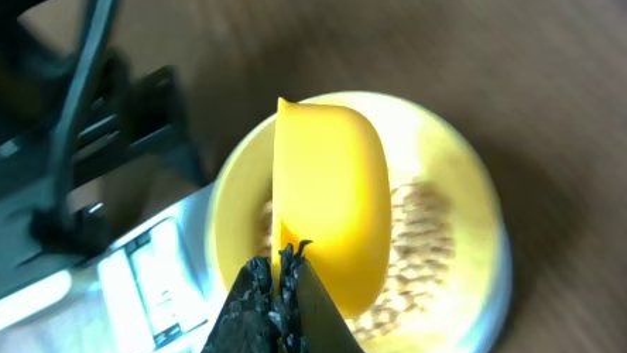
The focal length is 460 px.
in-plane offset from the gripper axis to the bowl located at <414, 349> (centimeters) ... 5.8 right / 7.5 down
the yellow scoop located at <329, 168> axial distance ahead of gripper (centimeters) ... 2.7
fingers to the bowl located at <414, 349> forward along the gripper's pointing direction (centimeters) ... 5.3
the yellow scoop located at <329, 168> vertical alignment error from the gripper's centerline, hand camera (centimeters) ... 1.7 up
